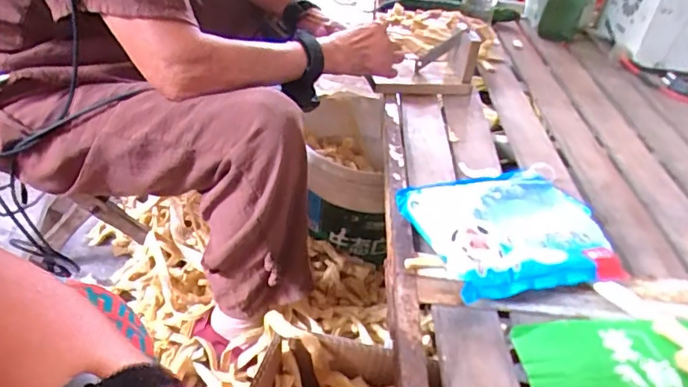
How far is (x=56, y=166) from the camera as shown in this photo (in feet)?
2.047

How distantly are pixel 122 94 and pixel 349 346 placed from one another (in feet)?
1.270

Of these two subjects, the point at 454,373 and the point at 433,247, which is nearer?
the point at 454,373

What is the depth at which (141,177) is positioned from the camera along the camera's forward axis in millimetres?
612

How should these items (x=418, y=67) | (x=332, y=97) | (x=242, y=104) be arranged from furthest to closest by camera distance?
(x=332, y=97), (x=418, y=67), (x=242, y=104)

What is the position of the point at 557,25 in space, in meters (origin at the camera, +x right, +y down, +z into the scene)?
(0.411, -0.322, 1.002)

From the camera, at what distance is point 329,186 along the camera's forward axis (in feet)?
2.657

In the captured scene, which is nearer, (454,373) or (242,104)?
(454,373)

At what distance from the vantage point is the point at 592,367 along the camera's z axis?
1.331ft

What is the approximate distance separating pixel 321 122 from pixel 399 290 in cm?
51.8

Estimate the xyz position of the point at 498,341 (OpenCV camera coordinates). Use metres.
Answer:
(0.130, 0.125, 0.440)

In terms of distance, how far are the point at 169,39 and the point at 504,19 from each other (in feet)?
2.339

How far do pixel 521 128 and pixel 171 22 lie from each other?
48.0 centimetres

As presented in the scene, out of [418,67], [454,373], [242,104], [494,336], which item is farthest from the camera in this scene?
[418,67]

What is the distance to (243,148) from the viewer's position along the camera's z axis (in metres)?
0.526

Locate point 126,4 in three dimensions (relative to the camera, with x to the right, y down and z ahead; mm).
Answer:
(-210, -182, 503)

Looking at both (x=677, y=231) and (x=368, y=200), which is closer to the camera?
(x=677, y=231)

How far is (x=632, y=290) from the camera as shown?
0.505m

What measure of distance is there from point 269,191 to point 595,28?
82.5 centimetres

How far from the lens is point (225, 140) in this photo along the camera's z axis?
546mm

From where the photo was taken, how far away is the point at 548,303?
0.477 meters

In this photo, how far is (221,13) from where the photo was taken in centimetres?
91.4

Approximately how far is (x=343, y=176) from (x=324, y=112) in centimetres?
18.9
